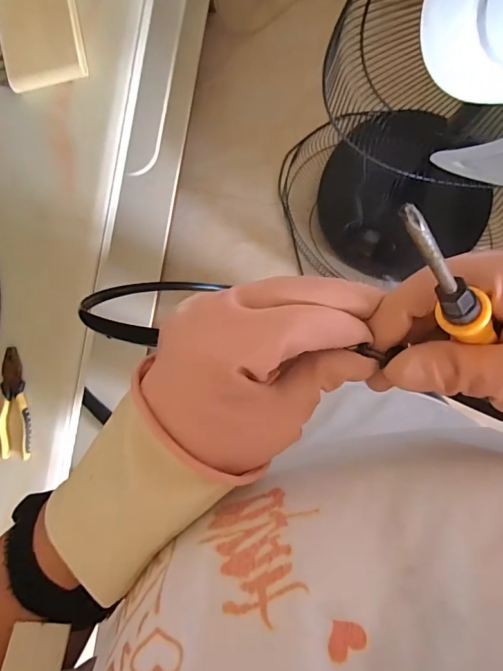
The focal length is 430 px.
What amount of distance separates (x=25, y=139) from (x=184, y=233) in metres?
0.527

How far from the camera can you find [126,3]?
2.343ft

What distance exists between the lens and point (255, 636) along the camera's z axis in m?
0.144

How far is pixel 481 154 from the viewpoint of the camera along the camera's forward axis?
48.8cm

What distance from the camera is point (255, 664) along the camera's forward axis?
0.453 feet

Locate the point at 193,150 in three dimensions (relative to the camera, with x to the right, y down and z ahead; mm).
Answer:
(-154, -489, 1135)

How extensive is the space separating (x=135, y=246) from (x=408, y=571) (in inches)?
35.01

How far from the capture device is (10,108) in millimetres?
722

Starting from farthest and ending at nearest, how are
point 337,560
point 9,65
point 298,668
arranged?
point 9,65 > point 337,560 > point 298,668

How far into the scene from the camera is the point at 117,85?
2.361ft

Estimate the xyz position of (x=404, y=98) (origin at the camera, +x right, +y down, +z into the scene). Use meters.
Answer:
(0.170, -0.263, 0.473)

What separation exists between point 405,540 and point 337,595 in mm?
35

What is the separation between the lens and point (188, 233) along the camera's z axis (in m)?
1.230

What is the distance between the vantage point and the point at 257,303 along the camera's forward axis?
176 mm

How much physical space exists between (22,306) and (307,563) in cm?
74.7

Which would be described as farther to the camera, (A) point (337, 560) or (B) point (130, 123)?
(B) point (130, 123)

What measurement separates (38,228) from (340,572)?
77.5 cm

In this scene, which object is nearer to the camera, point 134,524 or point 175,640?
point 175,640

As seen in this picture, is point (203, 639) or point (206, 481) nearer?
point (203, 639)

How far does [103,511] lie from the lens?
0.188 metres

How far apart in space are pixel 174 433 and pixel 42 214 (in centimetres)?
71.7

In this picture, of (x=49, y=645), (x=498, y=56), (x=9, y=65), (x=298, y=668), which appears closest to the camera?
(x=298, y=668)

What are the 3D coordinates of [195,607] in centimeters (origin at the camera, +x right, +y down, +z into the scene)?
(-1.9, 9.6, 15.1)
